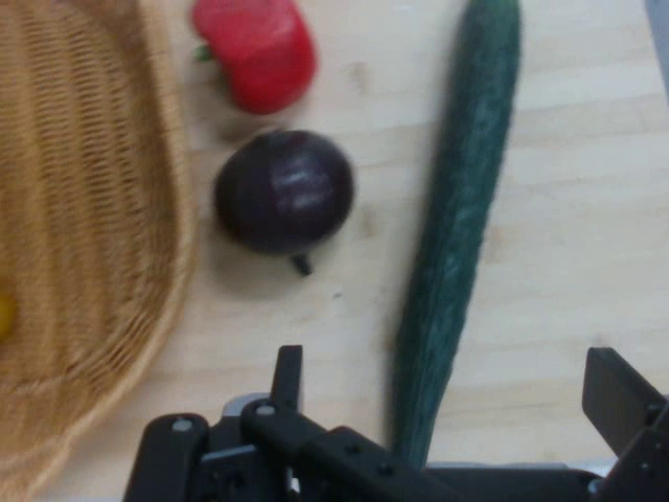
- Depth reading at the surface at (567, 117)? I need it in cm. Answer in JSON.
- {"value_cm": 40.4}
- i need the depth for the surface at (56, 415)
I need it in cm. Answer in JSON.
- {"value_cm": 37.8}
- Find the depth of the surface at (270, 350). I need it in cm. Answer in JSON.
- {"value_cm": 38.5}
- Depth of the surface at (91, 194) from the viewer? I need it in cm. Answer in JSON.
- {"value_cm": 40.7}
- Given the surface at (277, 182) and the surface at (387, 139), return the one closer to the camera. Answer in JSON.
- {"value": "surface at (277, 182)"}
